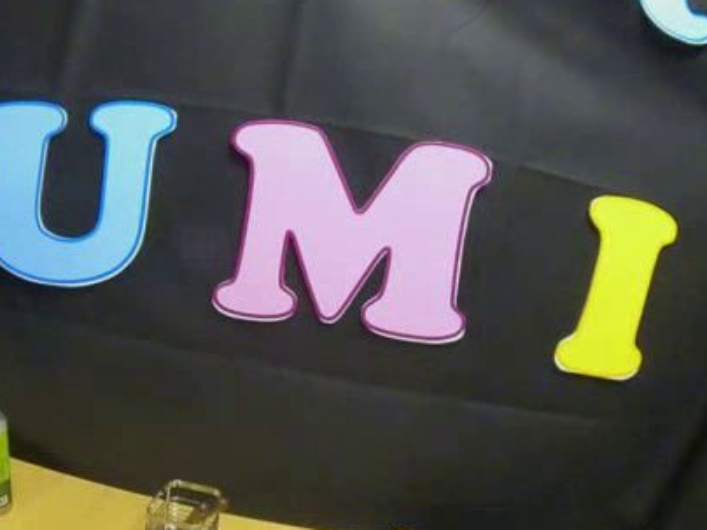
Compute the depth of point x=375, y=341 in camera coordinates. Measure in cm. approximately 77.9 cm
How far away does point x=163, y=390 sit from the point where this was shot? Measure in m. approximately 0.776 m
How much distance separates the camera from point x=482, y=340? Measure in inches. approximately 30.9 in
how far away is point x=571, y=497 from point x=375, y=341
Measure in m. approximately 0.438 m
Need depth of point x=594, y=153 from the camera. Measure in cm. approximately 79.1 cm
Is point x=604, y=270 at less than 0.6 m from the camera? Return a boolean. false
